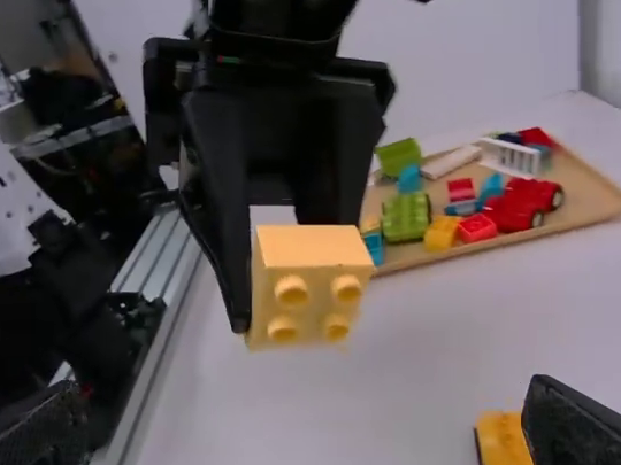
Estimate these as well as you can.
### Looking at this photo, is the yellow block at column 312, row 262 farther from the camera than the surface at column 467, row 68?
no

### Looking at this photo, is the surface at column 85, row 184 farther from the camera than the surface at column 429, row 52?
yes

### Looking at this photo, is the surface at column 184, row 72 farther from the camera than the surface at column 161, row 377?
no

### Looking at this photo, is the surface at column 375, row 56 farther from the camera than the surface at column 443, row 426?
yes

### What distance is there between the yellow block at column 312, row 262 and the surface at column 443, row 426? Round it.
29 centimetres

